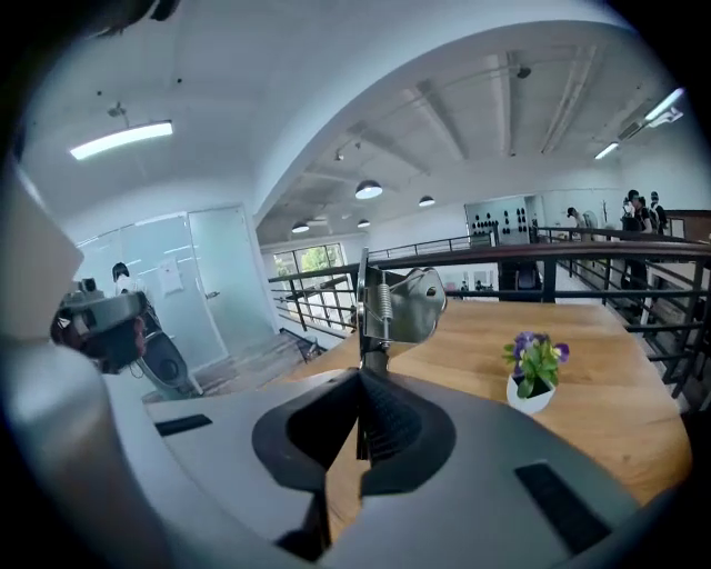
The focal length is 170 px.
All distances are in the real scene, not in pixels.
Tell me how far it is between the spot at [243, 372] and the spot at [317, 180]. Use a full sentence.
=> The real-world distance between the spot at [243, 372] and the spot at [317, 180] is approximately 516.5 cm.
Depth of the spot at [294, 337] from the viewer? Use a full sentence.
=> The spot at [294, 337] lies at roughly 281.3 cm from the camera.
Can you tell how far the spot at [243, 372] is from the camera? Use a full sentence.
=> Measured from the camera, the spot at [243, 372] is 199.6 cm away.
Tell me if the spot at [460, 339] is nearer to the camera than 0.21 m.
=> no
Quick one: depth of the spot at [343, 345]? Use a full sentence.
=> The camera sees the spot at [343, 345] at a depth of 61.8 cm.
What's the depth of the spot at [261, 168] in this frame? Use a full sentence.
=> From the lens, the spot at [261, 168] is about 208.4 cm away.
